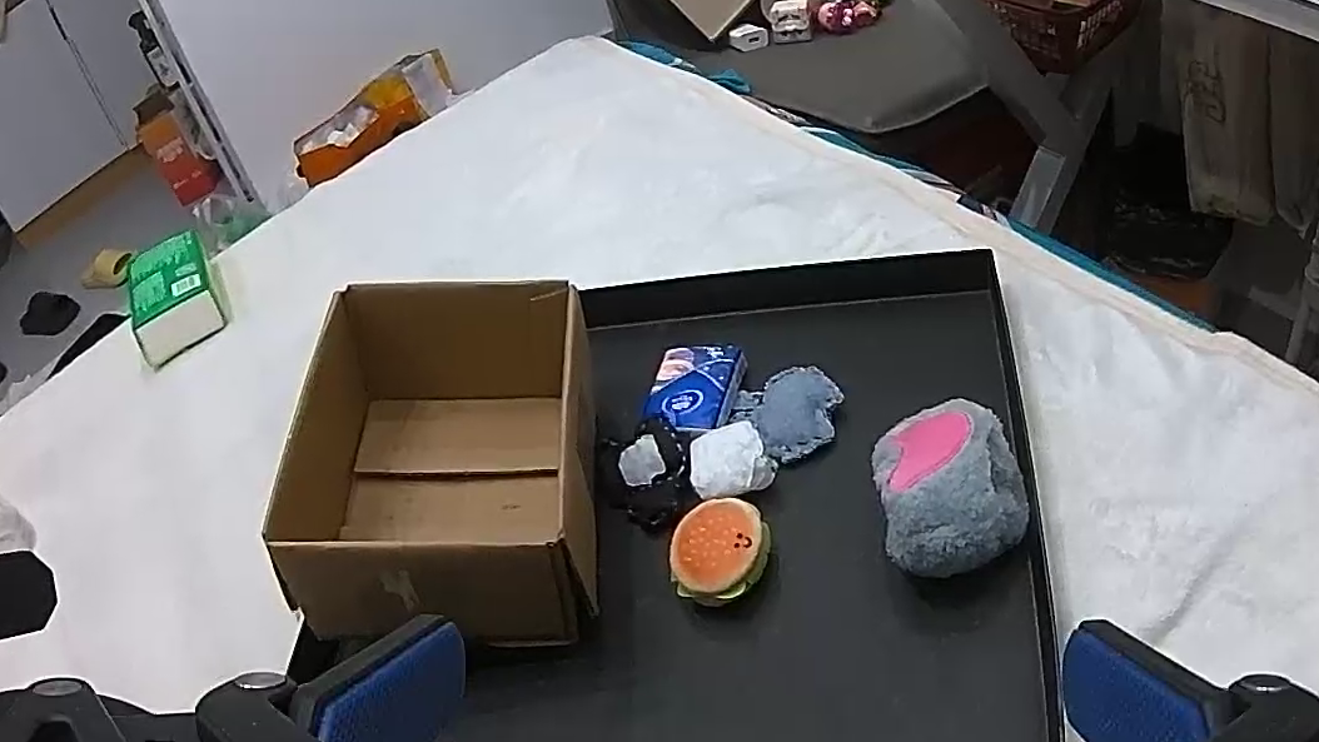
> Please determine how far apart the blue packet located at [700, 387] and the burger plush located at [721, 552] are. (in m) A rough figure will do.
0.12 m
> Looking at the burger plush located at [721, 552], how wide is it? (in m) A rough figure will do.
0.05 m
> how far away is the grey-blue plush located at [800, 408] from the black tray located at [862, 702]
(in m) A rough figure will do.
0.17 m
